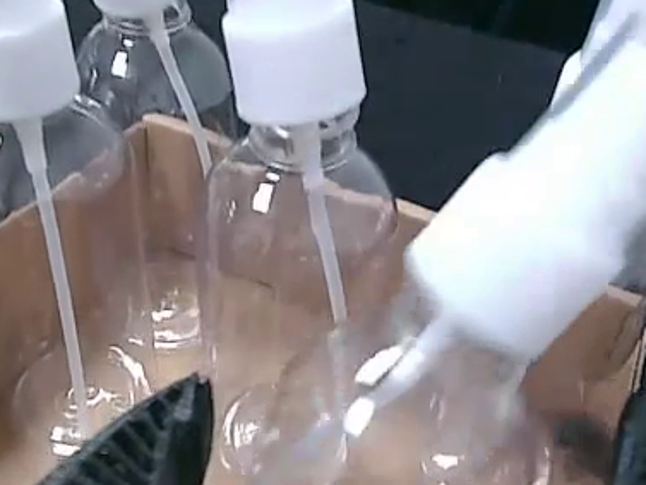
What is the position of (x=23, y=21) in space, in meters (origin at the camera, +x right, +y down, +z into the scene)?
(-0.046, -0.034, 0.120)

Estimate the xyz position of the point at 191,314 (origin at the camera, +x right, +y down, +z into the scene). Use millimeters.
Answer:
(-39, 21, 227)

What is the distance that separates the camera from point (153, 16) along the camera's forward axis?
148 mm

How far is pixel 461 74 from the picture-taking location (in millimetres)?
330

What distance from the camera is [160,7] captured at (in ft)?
0.482

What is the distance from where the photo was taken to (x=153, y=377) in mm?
209

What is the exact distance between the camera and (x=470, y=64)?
0.335m

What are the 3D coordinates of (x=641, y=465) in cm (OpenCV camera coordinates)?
(4.1, 2.9, 10.0)

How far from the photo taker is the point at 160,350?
0.218 meters

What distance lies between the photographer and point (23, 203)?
138mm

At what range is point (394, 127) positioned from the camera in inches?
11.96

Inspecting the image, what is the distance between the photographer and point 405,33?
0.347 metres
